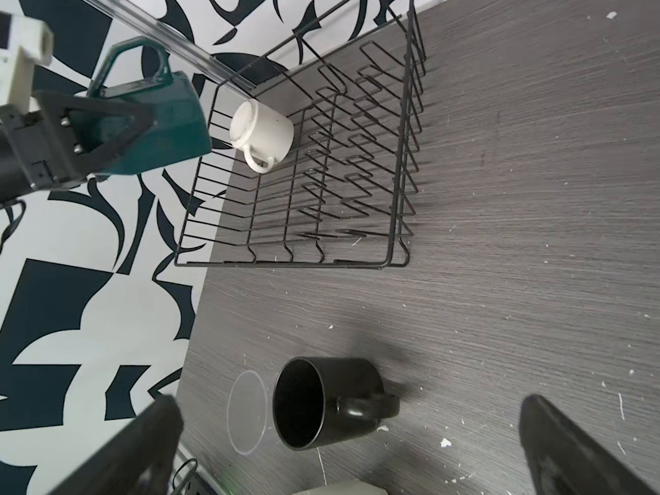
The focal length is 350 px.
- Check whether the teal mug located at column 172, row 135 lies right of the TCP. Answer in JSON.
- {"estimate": false}
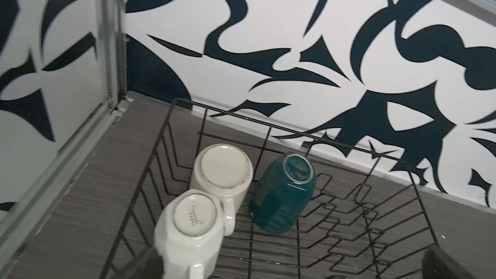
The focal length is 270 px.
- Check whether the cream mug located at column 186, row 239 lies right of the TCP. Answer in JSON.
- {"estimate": false}
